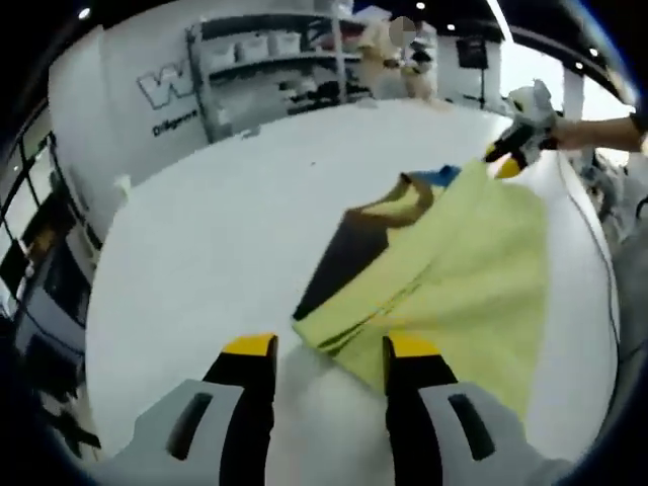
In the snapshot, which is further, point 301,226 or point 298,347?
point 301,226

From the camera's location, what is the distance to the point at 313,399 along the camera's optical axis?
112mm

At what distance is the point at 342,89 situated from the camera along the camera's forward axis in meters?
2.086

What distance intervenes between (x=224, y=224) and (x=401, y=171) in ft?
0.924

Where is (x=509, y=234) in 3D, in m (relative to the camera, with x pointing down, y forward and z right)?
(-0.010, 0.181, 0.205)

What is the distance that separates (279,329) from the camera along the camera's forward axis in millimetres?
153

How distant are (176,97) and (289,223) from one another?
2.482 m

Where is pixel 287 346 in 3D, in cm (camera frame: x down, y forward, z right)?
(7.5, 14.2, -3.1)

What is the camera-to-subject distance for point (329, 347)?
0.131m

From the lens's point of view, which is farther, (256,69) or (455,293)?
(256,69)

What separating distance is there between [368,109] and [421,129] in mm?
405

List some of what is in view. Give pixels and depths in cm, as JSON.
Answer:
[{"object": "folded yellow garment", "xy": [456, 273], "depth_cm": 16.3}, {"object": "white worktop", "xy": [203, 243], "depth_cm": 24.1}]

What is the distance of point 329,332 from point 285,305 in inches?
1.95

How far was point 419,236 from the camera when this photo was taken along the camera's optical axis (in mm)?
198

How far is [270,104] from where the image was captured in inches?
57.25

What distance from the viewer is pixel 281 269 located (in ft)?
0.649

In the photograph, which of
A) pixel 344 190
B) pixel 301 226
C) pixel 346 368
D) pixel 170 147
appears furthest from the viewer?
pixel 170 147

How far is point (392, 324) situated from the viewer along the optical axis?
0.454 ft
